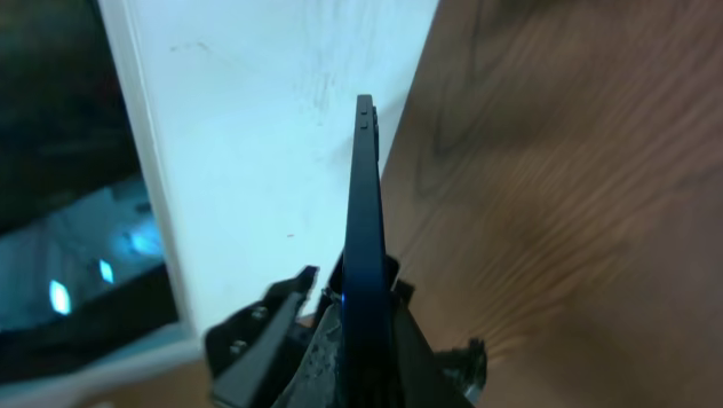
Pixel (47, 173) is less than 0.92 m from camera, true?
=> no
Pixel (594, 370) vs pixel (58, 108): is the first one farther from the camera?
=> no
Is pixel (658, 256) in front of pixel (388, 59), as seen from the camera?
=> yes
